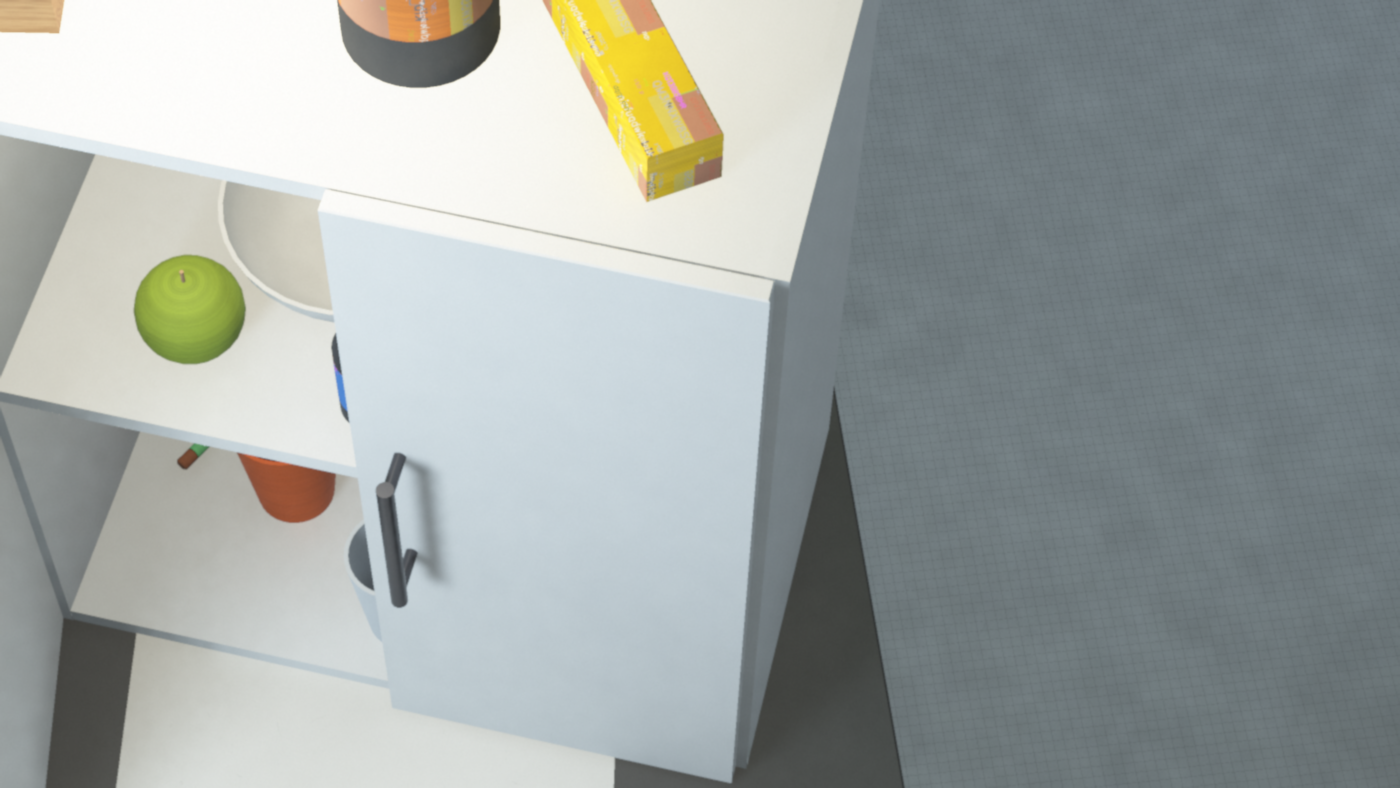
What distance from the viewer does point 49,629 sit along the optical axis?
202.2cm

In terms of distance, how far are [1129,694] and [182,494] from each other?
131.4 centimetres

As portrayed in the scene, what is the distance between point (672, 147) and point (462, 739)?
0.655 m

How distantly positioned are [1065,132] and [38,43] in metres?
2.074

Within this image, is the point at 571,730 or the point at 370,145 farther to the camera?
the point at 571,730

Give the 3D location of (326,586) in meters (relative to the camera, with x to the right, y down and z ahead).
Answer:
(-0.266, 0.137, 2.080)

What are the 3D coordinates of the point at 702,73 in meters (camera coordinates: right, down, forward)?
(0.001, -0.174, 1.589)

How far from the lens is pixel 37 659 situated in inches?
77.91

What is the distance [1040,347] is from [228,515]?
4.703 feet

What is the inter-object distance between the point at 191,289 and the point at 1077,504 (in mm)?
1627

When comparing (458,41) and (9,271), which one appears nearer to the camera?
(458,41)

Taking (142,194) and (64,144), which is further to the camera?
(142,194)

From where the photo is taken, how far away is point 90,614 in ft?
6.772

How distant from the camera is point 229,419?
180.9 centimetres

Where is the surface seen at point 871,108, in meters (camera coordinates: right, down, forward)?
(0.206, -0.343, 3.511)

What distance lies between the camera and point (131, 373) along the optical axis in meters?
1.825

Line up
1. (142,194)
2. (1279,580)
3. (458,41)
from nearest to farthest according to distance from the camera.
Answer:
(458,41) → (142,194) → (1279,580)

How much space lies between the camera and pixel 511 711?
200.2cm

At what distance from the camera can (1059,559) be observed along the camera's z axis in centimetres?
319.0

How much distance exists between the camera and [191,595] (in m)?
2.074

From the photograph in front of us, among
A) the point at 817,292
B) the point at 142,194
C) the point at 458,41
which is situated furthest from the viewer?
the point at 142,194

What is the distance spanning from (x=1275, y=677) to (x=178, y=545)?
143.7 centimetres

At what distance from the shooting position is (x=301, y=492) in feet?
6.762
